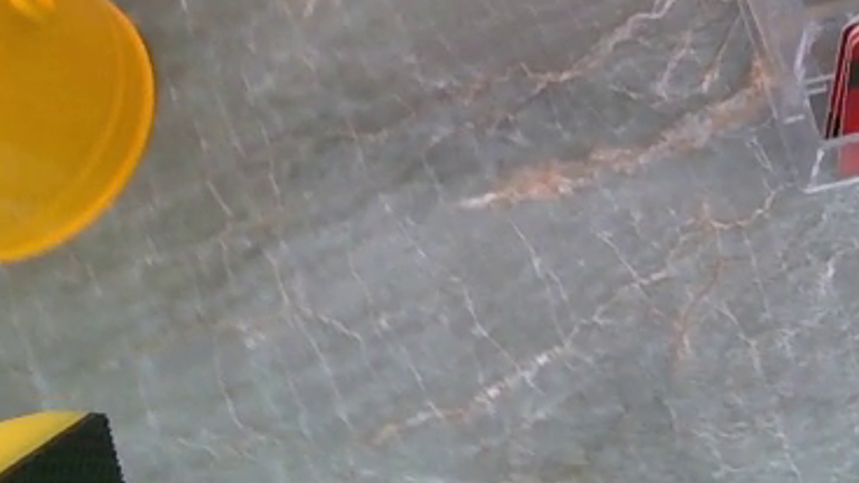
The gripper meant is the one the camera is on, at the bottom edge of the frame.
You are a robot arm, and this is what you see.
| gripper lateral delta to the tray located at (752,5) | Right: 5.6cm |
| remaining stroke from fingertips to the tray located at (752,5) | 19.9cm |
